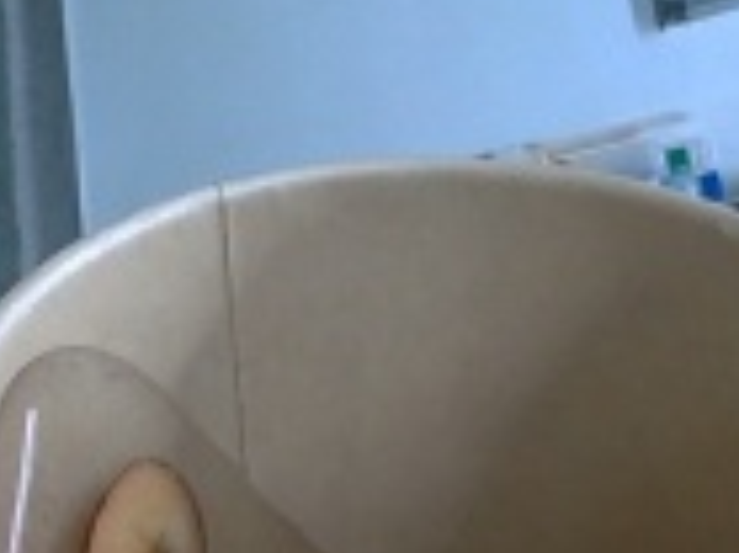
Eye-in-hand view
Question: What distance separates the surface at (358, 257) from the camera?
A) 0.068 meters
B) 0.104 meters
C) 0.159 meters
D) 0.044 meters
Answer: B) 0.104 meters

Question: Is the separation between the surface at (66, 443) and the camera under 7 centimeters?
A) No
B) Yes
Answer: A) No

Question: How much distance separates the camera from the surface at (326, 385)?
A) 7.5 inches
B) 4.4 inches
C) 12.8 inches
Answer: B) 4.4 inches

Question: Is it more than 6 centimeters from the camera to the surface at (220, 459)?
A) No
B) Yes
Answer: B) Yes

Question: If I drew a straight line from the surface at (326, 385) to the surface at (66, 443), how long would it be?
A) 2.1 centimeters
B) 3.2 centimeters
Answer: B) 3.2 centimeters

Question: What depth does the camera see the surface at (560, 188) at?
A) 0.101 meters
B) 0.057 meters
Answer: A) 0.101 meters

